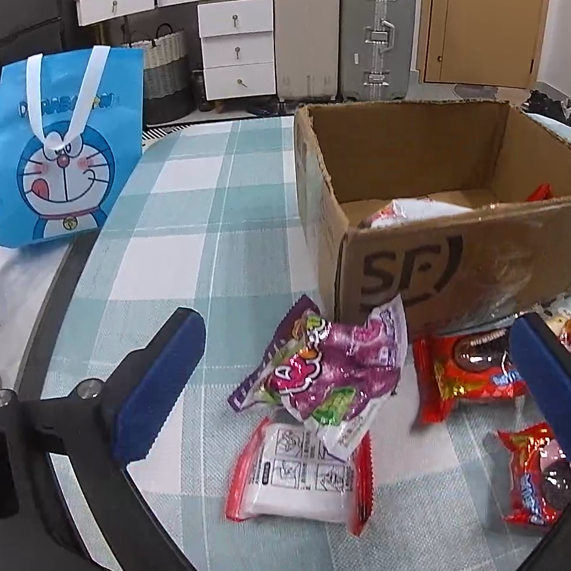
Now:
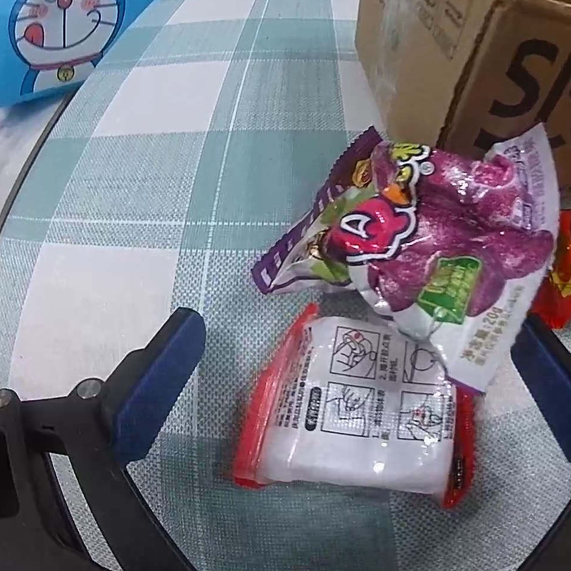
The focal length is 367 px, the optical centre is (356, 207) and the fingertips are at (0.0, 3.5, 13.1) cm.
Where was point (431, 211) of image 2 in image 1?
[329, 360]
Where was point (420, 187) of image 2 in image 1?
[321, 346]
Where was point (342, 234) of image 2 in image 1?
[275, 378]
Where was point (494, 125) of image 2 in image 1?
[369, 299]
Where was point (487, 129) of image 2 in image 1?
[364, 302]
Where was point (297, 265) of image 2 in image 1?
[254, 395]
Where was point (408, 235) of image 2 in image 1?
[316, 375]
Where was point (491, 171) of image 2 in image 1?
[364, 332]
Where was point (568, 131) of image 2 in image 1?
[431, 288]
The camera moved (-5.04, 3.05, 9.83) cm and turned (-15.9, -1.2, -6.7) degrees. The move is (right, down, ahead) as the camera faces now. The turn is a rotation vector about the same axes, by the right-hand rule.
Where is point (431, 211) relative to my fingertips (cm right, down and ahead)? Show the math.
Match in image 1: (329, 360)
Lens distortion: small
With the camera's turn undone = (329, 360) rotated by (15.9, 1.2, 6.7) degrees = (328, 247)
Parallax in x = 328 − 431 = -103 px
Pixels from centre = 328 − 356 = -28 px
Depth = (focal length × move right − pixels from centre × move ahead) / parallax = (367 × (-5.04) − (-28) × 9.83) / (-103) = (-1849.68 − (-275.24)) / (-103) = -1574.44 / (-103) = 15.3 cm
Right of the camera = (x − centre x) × depth / focal length = (431 − 356) × 15.3 / 367 = 3.1 cm
Down from the camera = (y − centre y) × depth / focal length = (211 − 207) × 15.3 / 367 = 0.2 cm
From the fingertips = (right, down, depth) − fingertips = (3.1, 0.2, 15.3) − (0.0, 3.5, 13.1) = (3.1, -3.3, 2.2) cm
Would closing now pinch that exact spot? no
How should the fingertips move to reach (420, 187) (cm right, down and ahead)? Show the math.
Match in image 1: (321, 346)
Lens distortion: small
With the camera's turn undone = (321, 346) rotated by (15.9, 1.2, 6.7) degrees = (321, 234)
Parallax in x = 321 − 420 = -99 px
Pixels from centre = 321 − 356 = -35 px
Depth = (focal length × move right − pixels from centre × move ahead) / parallax = (367 × (-5.04) − (-35) × 9.83) / (-99) = (-1849.68 − (-344.05)) / (-99) = -1505.63 / (-99) = 15.2 cm
Right of the camera = (x − centre x) × depth / focal length = (420 − 356) × 15.2 / 367 = 2.7 cm
Down from the camera = (y − centre y) × depth / focal length = (187 − 207) × 15.2 / 367 = -0.8 cm
From the fingertips = (right, down, depth) − fingertips = (2.7, -0.8, 15.2) − (0.0, 3.5, 13.1) = (2.7, -4.3, 2.1) cm
Would closing now pinch that exact spot? no
